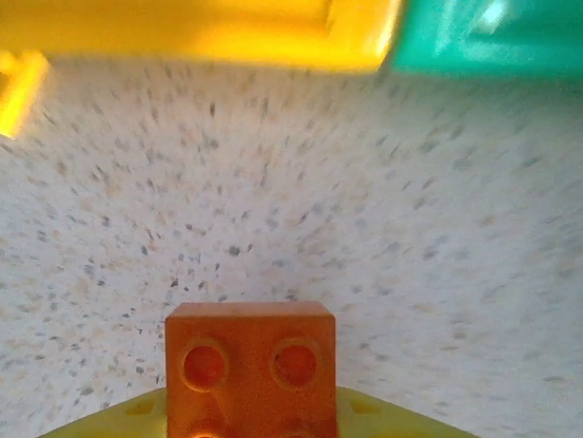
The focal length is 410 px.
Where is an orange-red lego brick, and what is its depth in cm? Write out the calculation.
Location: (251, 408)
Edges: (167, 405), (335, 403)
Apparent size = √((335 - 167)² + (405 - 403)²) = 168 px
Real size ≈ 3.0 cm
Depth = focal length · real size / apparent size = 410 · 3.0 / 168 = 7.3 cm
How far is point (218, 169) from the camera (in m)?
0.139
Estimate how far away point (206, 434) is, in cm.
7.0
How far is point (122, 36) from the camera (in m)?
0.108
